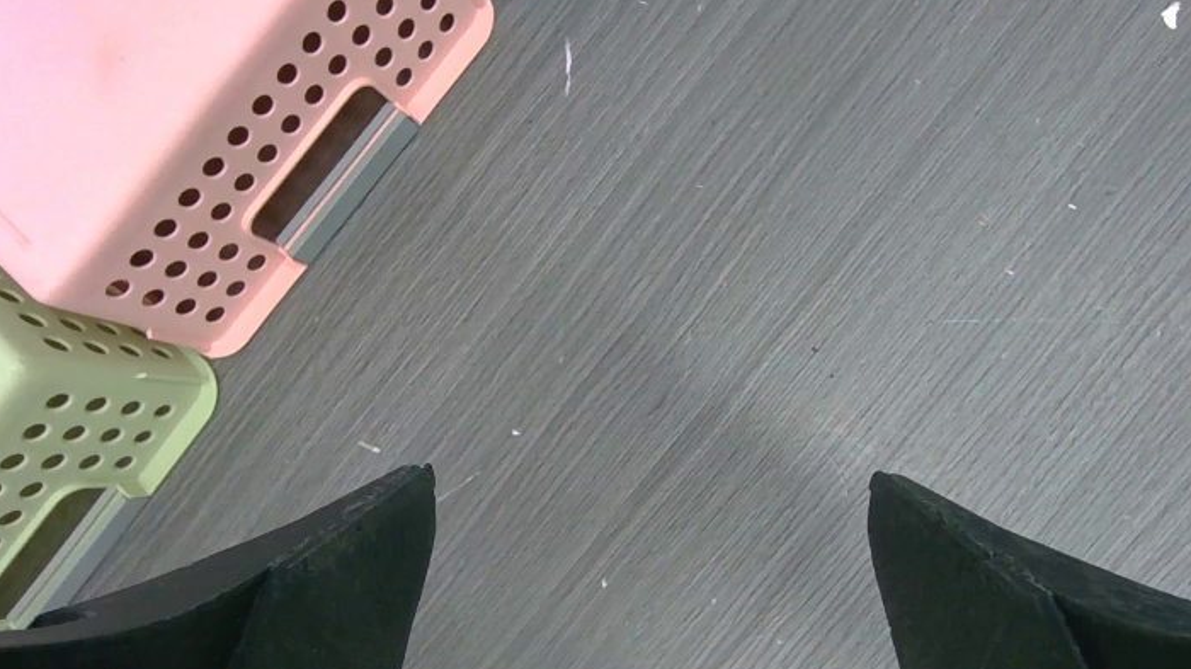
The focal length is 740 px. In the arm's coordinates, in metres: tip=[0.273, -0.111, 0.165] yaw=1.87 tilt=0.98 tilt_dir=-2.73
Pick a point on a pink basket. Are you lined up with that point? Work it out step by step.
Pink basket: at (143, 101)
Going straight down, the gripper lands at: (716, 481)
Gap right in the picture ≈ -0.191 m
Gap up in the picture ≈ 0.131 m
Picture right, in the arm's axes = (cos(yaw), sin(yaw)) = (cos(1.87), sin(1.87)) = (-0.295, 0.956)
Picture up, in the arm's axes = (-sin(yaw), cos(yaw)) = (-0.956, -0.295)
Move = gap right × picture right + gap up × picture up = -0.191 × (-0.295, 0.956) + 0.131 × (-0.956, -0.295) = (-0.069, -0.221) m
Target = tip + move = (0.273, -0.111) + (-0.069, -0.221) = (0.204, -0.332) m
Distance to move = √((-0.069)² + (-0.221)²) = 0.232 m
Lined up (within 0.02 m)? 0.232 ≥ 0.02, so no
